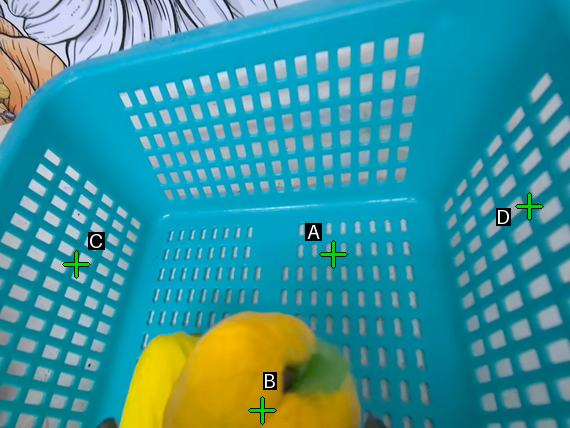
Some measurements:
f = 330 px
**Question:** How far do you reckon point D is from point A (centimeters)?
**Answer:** About 9.9 cm

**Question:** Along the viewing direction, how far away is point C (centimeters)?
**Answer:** About 17.6 cm

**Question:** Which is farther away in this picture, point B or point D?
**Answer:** Point D

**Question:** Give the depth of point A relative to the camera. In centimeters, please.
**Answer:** About 21.1 cm

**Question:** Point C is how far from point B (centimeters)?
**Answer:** About 15.3 cm

